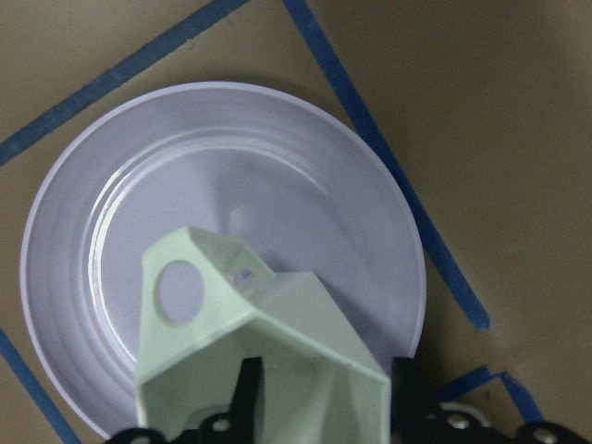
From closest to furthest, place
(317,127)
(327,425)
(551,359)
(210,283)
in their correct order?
(210,283) → (327,425) → (317,127) → (551,359)

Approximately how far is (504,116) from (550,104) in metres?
0.024

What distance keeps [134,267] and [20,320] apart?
0.080 meters

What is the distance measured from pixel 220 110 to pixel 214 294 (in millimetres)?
111

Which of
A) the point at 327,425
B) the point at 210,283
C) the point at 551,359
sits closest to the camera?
the point at 210,283

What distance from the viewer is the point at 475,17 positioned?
8.62 inches

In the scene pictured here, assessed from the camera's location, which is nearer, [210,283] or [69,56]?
[210,283]

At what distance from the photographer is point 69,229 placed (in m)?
0.232

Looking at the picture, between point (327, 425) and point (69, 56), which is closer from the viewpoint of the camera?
point (327, 425)

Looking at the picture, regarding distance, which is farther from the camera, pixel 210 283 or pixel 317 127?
pixel 317 127

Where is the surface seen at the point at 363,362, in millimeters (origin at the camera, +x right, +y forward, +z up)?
(22, 152, -50)

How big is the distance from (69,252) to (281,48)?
0.520 feet

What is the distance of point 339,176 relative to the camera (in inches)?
8.88

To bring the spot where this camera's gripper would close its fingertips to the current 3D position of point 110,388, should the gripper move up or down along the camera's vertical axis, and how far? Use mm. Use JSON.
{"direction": "down", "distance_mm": 35}

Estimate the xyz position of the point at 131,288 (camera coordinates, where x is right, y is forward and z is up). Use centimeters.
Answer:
(-9.5, 24.1, -3.8)

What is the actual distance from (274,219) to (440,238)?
91mm

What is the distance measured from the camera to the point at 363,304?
9.29 inches

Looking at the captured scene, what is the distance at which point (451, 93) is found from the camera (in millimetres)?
224

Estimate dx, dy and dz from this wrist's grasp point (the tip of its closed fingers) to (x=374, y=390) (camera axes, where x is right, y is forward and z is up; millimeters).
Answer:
(14, -9, -2)

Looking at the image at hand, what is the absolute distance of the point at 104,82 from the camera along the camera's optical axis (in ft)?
0.756

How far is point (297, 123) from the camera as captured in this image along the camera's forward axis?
220 millimetres

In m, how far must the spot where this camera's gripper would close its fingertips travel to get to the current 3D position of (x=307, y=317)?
0.024

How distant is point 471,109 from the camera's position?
225 millimetres

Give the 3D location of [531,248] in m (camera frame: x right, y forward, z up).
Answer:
(0.126, 0.233, -0.015)

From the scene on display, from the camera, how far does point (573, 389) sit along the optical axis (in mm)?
242

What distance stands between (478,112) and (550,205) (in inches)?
2.52

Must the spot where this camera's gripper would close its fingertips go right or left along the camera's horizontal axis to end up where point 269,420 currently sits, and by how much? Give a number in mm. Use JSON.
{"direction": "left", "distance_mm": 24}
